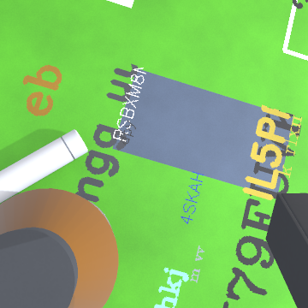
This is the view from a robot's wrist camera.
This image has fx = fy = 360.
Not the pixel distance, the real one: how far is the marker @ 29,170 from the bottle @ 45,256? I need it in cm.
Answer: 13 cm
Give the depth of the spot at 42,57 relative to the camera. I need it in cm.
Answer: 25 cm
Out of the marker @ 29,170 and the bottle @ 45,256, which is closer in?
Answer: The bottle
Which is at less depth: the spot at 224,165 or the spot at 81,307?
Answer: The spot at 81,307
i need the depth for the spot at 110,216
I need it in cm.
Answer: 24 cm
